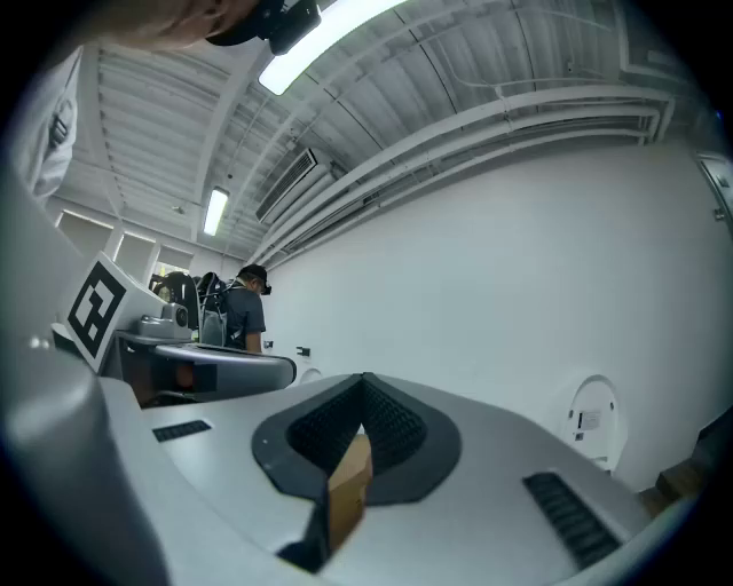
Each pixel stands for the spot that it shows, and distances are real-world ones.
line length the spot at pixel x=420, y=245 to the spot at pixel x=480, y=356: 2.9 ft.
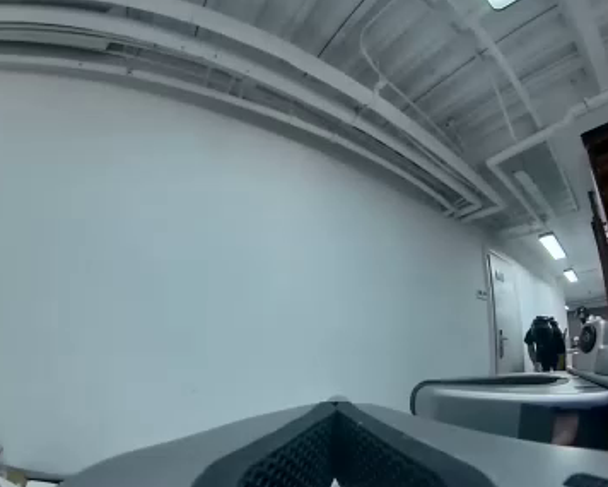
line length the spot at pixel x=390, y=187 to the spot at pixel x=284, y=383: 5.0 ft.
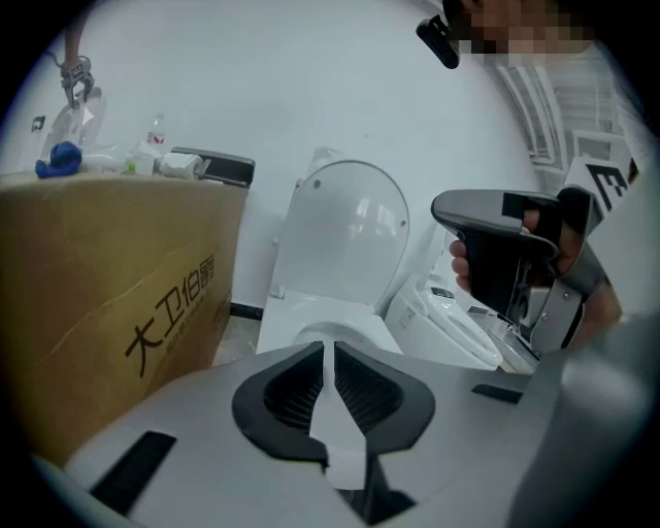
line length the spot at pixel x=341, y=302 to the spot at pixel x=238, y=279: 1.7 ft.
